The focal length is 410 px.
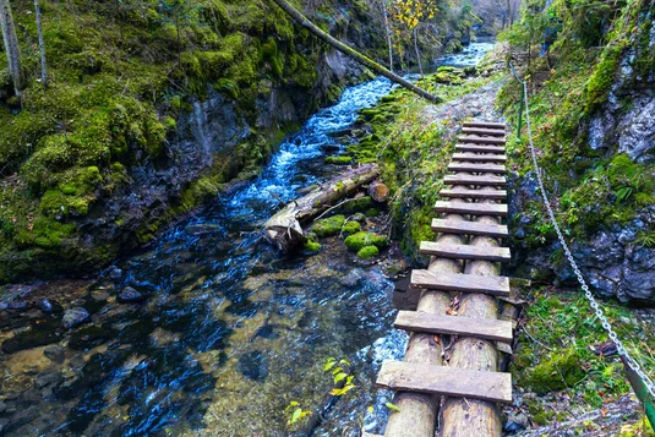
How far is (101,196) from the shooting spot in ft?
24.9

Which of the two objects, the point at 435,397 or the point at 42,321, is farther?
the point at 42,321

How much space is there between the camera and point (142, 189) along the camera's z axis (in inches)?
336

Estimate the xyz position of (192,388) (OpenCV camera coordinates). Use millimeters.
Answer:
(-1750, 2208, 5306)

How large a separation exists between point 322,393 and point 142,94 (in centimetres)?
748

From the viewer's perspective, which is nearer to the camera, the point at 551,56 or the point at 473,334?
the point at 473,334

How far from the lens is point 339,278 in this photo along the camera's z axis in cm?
753

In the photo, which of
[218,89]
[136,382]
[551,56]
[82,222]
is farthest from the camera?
[218,89]

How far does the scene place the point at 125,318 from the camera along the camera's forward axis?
21.3 ft

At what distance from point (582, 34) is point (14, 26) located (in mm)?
10930

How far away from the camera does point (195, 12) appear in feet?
33.5

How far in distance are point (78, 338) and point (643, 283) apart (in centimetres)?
734

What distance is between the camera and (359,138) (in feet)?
48.4

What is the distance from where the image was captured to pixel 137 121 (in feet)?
28.0

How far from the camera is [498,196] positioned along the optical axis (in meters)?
5.98

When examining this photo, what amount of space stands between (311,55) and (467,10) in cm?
2647

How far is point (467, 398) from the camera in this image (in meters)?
3.07

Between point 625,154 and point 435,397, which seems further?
point 625,154

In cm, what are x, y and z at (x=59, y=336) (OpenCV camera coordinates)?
(-397, 174, 603)

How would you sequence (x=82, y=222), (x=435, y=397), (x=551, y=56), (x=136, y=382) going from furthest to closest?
(x=551, y=56), (x=82, y=222), (x=136, y=382), (x=435, y=397)

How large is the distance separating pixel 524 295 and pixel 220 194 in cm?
765

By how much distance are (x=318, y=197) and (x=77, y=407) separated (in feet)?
20.1

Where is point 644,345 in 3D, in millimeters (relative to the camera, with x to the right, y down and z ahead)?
(2943, 1181, 3810)
